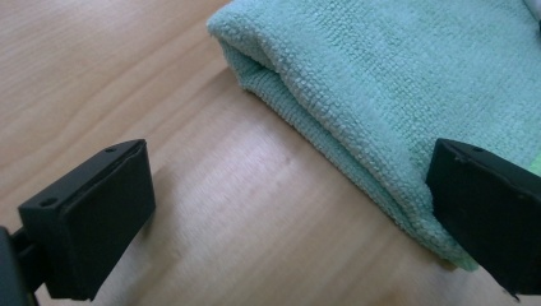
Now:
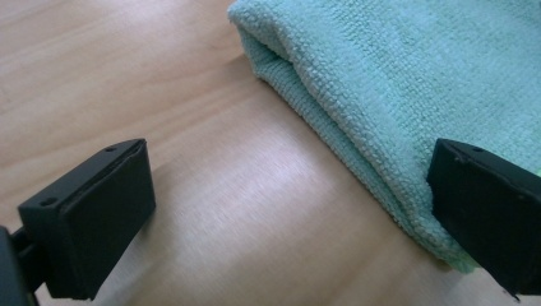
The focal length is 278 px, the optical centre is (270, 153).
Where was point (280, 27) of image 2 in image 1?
moved
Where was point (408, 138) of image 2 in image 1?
moved
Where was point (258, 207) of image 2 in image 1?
[93, 18]
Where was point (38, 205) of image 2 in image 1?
on the gripper
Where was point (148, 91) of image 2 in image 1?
out of view
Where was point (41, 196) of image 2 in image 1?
on the gripper
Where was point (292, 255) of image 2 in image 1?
[114, 42]
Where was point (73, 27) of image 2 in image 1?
out of view
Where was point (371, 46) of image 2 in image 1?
moved
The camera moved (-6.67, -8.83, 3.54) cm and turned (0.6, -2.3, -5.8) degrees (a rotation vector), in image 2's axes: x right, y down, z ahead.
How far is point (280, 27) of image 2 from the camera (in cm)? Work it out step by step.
Same point in image 1: it moved, so can't triangulate
Estimated depth ~ 8.9 cm
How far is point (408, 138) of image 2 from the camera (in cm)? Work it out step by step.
Same point in image 1: it moved, so can't triangulate
Estimated depth ~ 9.1 cm
